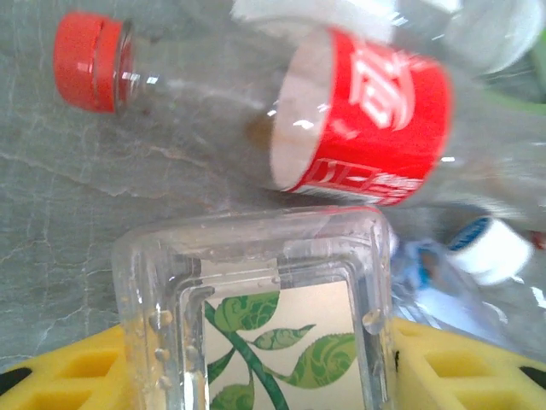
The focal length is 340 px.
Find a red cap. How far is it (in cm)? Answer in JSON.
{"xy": [86, 60], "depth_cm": 9.9}
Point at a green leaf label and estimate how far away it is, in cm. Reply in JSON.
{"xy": [257, 299], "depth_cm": 6.7}
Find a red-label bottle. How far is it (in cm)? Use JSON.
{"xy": [367, 115], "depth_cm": 10.5}
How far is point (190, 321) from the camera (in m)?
0.065
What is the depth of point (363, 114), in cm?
10.5
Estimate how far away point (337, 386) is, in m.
0.067
